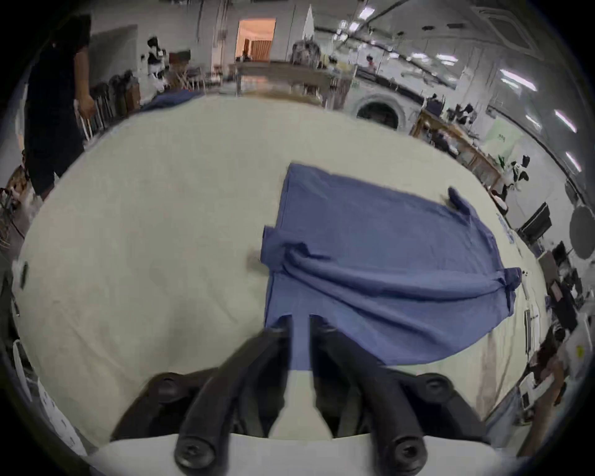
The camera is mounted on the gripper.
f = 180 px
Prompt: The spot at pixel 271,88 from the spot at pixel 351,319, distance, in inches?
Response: 74.8in

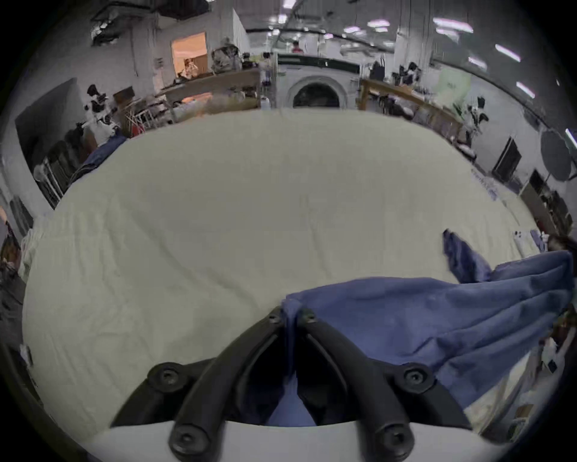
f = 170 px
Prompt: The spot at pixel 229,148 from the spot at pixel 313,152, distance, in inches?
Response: 7.5in

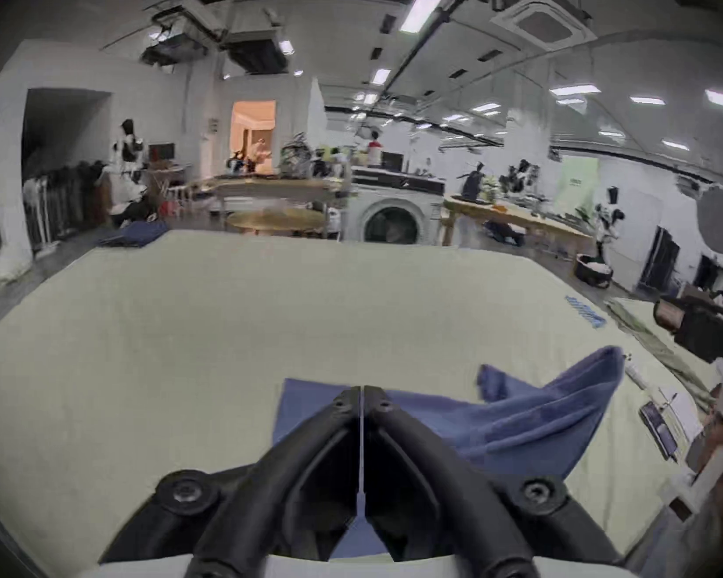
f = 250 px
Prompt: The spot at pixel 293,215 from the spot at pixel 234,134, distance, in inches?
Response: 204.0in

